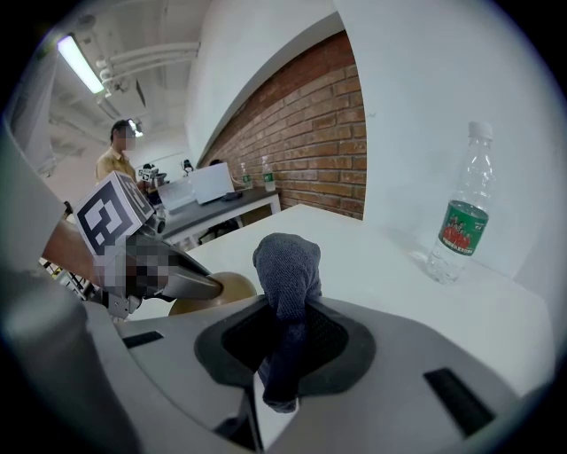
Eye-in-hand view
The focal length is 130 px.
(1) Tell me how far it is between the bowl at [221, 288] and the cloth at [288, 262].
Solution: ~0.137 meters
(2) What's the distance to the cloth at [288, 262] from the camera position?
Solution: ~0.096 meters
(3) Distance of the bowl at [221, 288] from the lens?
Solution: ~0.172 meters
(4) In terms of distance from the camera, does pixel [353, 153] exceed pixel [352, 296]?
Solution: Yep
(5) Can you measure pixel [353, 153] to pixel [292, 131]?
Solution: ~0.349 meters
